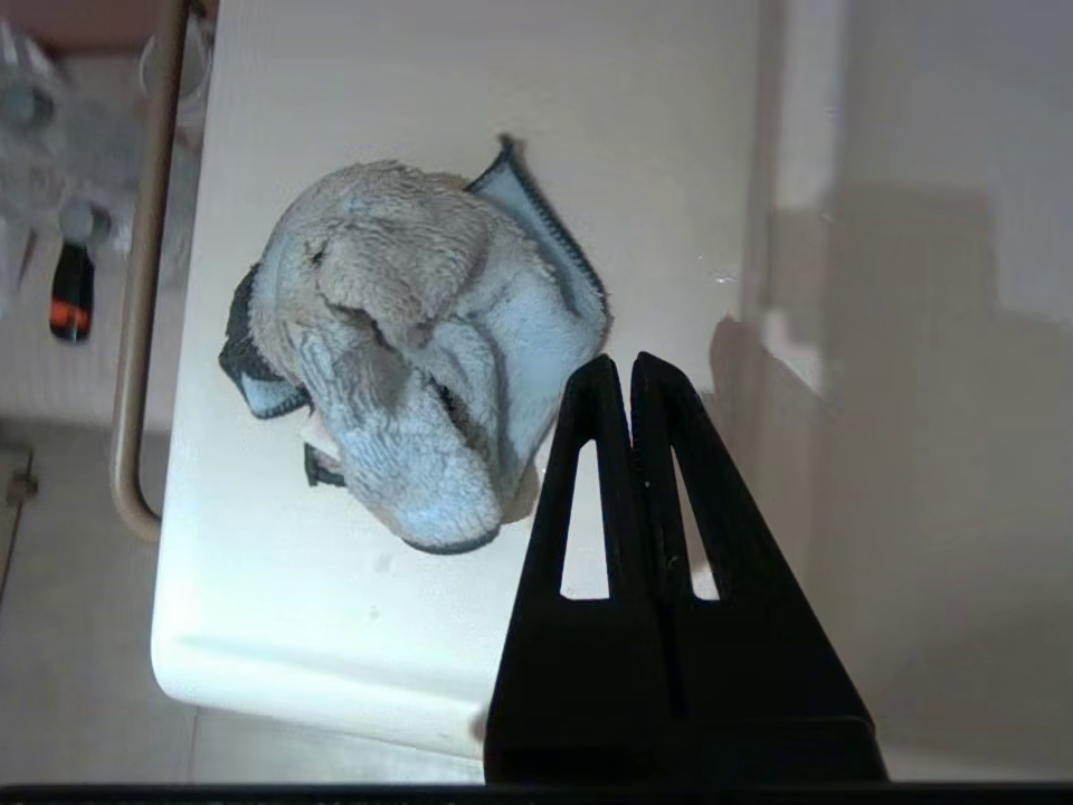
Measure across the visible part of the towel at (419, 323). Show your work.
Physical size: about 13.8 cm
Endpoints: (322, 481), (519, 164)
Size in the image = sqrt((519 - 322)^2 + (481 - 164)^2) = 373 px
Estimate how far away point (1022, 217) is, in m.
0.255
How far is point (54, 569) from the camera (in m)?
1.173
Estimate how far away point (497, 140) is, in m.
0.274
